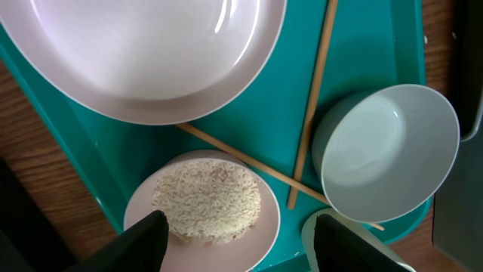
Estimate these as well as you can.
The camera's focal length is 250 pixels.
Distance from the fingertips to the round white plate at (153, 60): 14 cm.
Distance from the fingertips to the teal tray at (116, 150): 16 cm.
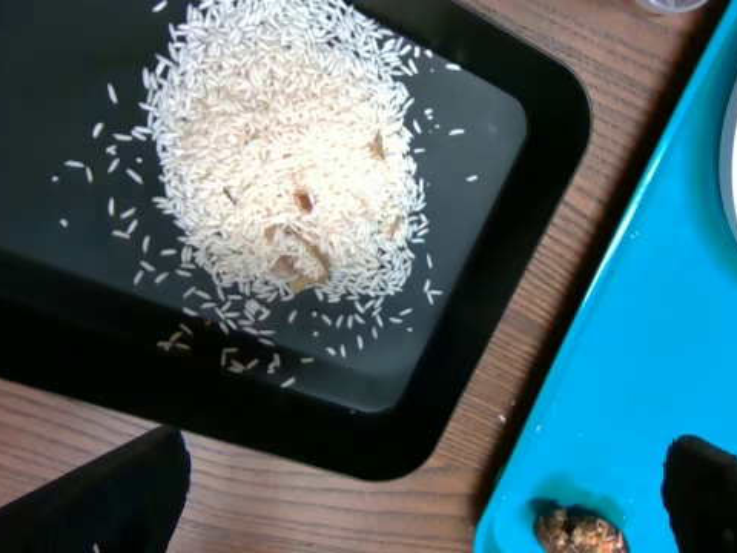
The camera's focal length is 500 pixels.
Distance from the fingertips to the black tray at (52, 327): 19 cm.
